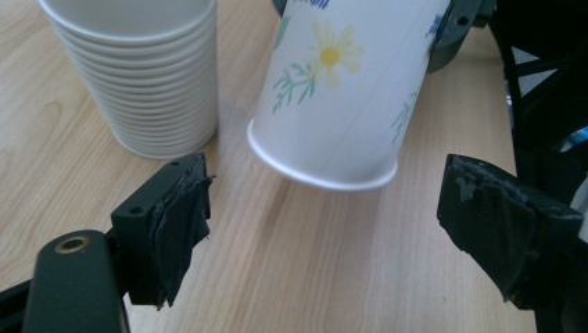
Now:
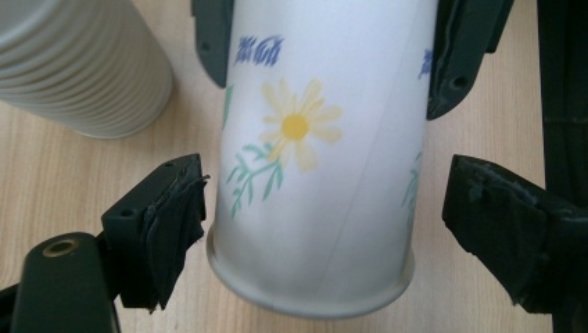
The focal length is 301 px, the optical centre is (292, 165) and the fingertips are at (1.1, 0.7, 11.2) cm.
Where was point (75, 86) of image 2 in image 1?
[151, 94]
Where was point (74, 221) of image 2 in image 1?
[85, 218]
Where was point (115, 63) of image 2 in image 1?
[191, 88]
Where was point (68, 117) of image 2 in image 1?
[126, 119]
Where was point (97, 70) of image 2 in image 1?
[178, 86]
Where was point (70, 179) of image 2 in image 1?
[97, 182]
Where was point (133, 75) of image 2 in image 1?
[197, 105]
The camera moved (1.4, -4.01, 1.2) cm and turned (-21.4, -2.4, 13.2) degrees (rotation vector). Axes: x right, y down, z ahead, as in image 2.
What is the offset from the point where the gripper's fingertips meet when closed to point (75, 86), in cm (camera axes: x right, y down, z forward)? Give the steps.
Match in image 1: (151, 94)
Lens distortion: small
With the camera's turn undone = (151, 94) rotated by (21.4, 2.4, -13.2) degrees = (118, 2)
Parallax in y = 2 - 86 = -84 px
Pixels from centre = 2 - 165 = -163 px
Depth = (focal length * move down - pixels from centre * move ahead) / parallax = (301 * (-4.01) - (-163) * 1.2) / (-84) = (-1207.01 - (-195.6)) / (-84) = -1011.41 / (-84) = 12.0 cm
Right of the camera = (x - centre x) * depth / focal length = (75 - 292) * 12.0 / 301 = -8.7 cm
Down from the camera = (y - centre y) * depth / focal length = (86 - 165) * 12.0 / 301 = -3.1 cm
Offset = (right, down, depth) - fingertips = (-8.7, -3.1, 12.0) - (1.1, 0.7, 11.2) = (-9.8, -3.8, 0.8) cm
If I closed now, would that point be between the fingertips? no
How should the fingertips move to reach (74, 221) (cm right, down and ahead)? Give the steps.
Match in image 1: (85, 218)
Lens distortion: small
With the camera's turn undone = (85, 218) rotated by (21.4, 2.4, -13.2) degrees = (111, 148)
Parallax in y = 148 - 221 = -73 px
Pixels from centre = 148 - 165 = -17 px
Depth = (focal length * move down - pixels from centre * move ahead) / parallax = (301 * (-4.01) - (-17) * 1.2) / (-73) = (-1207.01 - (-20.4)) / (-73) = -1186.61 / (-73) = 16.3 cm
Right of the camera: about -12.0 cm
Down from the camera: about 3.0 cm
Offset = (right, down, depth) - fingertips = (-12.0, 3.0, 16.3) - (1.1, 0.7, 11.2) = (-13.1, 2.3, 5.1) cm
If I closed now, would that point be between the fingertips? no
